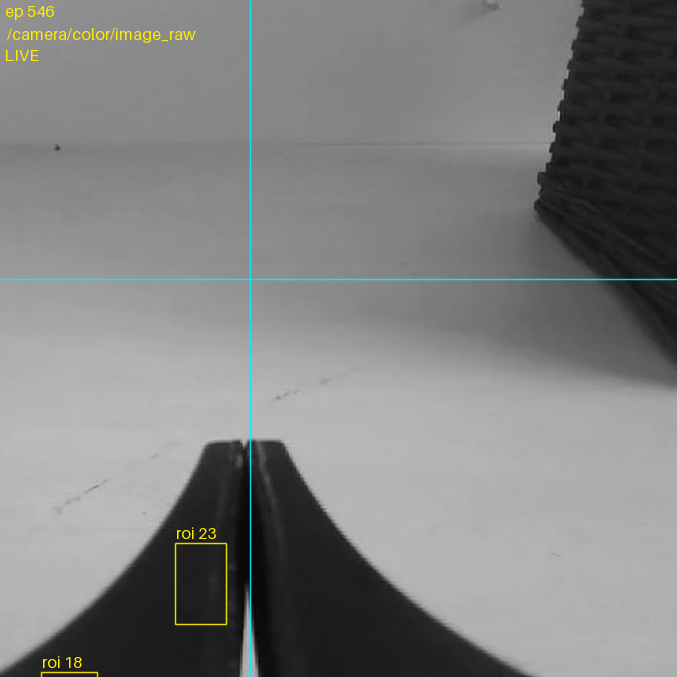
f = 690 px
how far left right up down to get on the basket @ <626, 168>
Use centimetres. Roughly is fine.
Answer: 24 cm to the right, then 0 cm up
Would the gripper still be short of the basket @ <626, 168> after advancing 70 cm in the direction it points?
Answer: no
